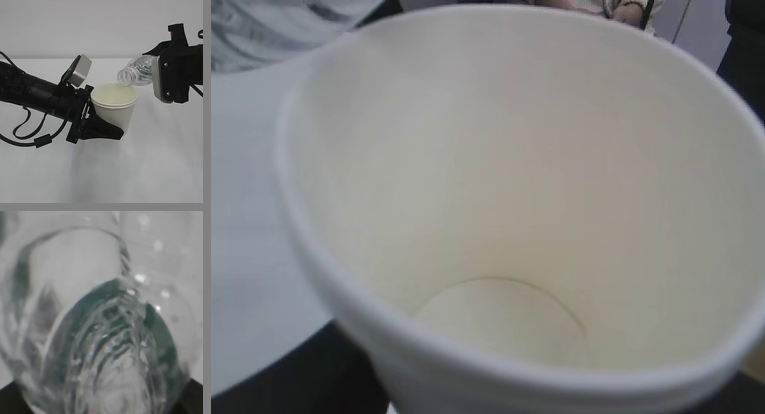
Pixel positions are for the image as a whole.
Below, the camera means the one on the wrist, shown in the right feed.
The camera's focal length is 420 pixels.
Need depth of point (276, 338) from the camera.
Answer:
0.246 meters
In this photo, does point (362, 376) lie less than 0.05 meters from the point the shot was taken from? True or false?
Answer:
false
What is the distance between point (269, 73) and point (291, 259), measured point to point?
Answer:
0.294 meters
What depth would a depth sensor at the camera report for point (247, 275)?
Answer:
0.276 meters
